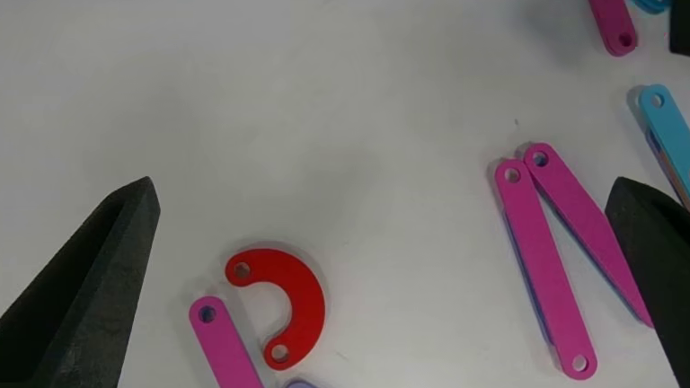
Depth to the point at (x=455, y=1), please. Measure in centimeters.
36.1cm
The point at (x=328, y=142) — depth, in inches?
13.4in
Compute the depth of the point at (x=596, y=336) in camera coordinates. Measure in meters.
0.333m
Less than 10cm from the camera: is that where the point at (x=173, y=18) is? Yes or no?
No
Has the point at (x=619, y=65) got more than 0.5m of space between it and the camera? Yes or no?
No
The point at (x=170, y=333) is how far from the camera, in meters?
0.316m
